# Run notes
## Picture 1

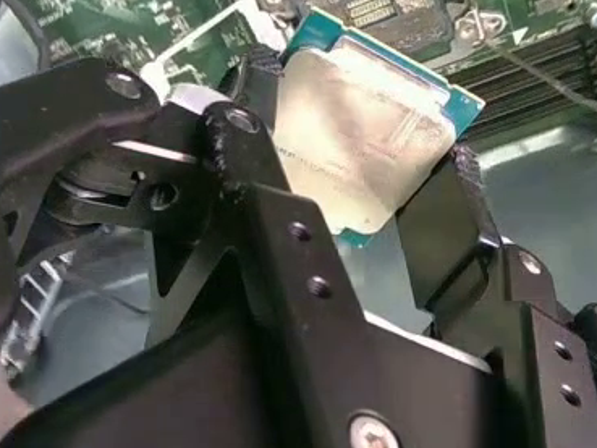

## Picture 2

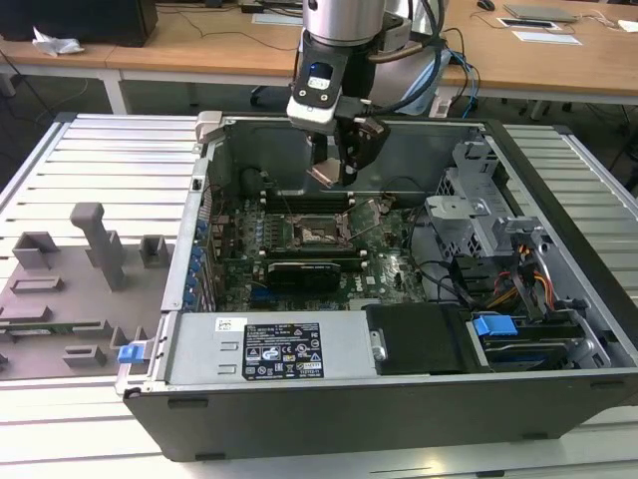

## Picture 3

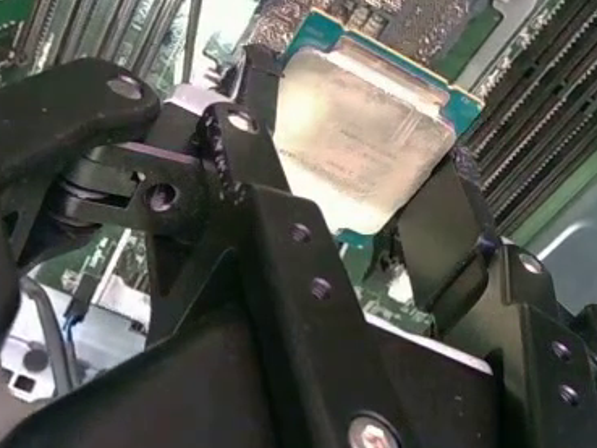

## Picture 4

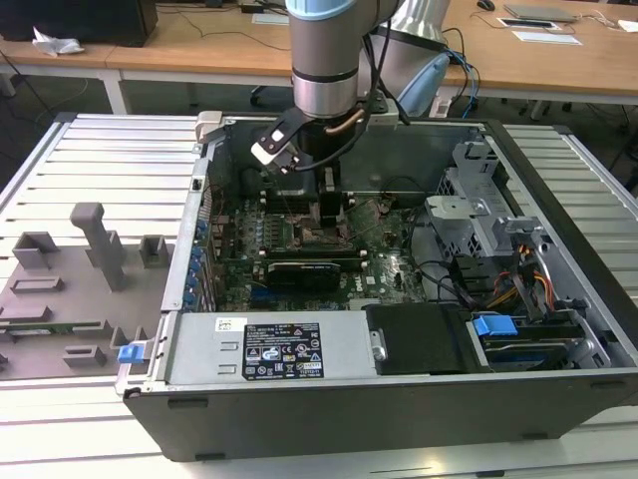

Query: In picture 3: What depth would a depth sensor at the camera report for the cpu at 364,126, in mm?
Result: 142
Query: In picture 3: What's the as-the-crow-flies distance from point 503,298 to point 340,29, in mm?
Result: 63
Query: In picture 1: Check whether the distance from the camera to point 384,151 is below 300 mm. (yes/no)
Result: Yes.
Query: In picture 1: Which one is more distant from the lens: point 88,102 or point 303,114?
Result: point 303,114
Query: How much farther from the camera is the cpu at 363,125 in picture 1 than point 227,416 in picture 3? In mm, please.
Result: 75
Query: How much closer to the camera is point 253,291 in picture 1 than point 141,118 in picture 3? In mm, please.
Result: 22
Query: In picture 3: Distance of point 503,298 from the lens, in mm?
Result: 109
